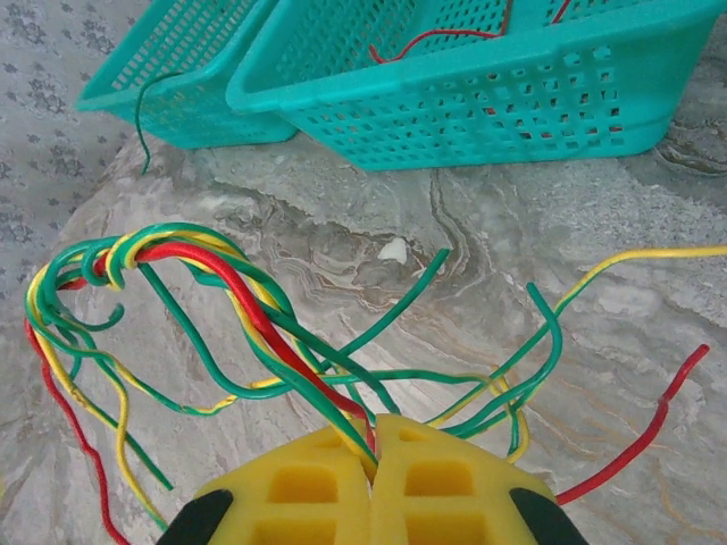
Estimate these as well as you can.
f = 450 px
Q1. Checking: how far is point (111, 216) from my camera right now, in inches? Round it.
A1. 21 in

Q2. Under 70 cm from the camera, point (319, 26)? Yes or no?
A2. yes

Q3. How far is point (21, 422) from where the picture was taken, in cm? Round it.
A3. 40 cm

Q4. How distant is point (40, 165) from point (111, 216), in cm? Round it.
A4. 18 cm

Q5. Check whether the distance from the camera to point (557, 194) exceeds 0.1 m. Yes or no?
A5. yes

